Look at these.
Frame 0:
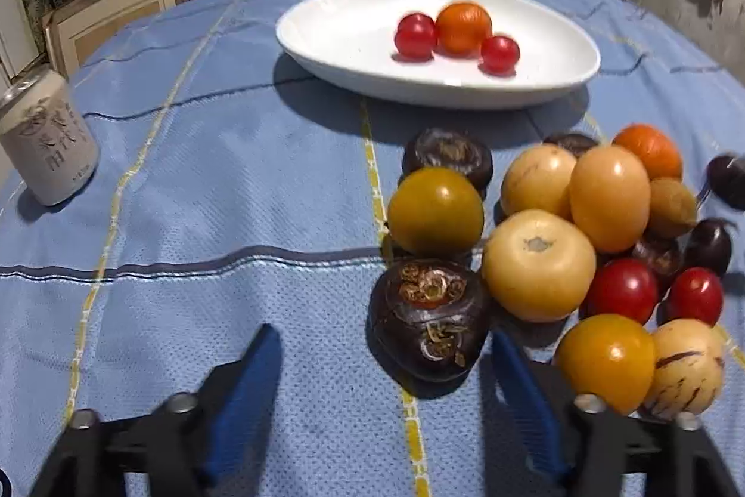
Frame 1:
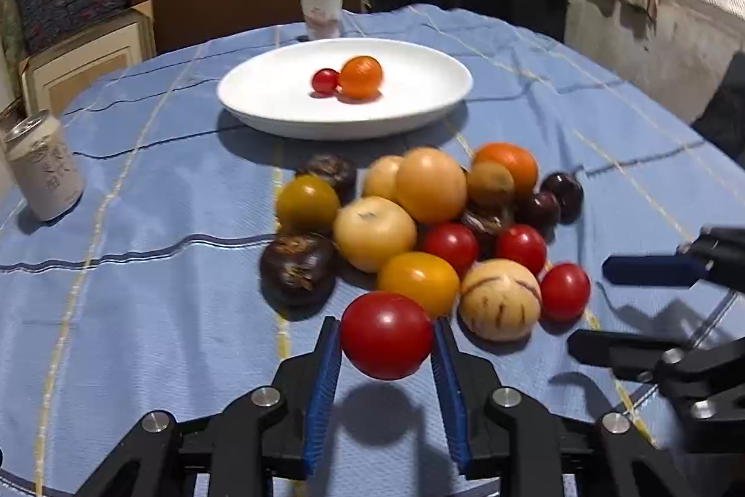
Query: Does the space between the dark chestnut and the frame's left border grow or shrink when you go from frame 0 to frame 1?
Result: Shrink.
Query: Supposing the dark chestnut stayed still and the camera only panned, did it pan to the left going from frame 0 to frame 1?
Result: No.
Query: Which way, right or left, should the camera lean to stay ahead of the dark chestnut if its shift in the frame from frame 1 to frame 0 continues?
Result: Right.
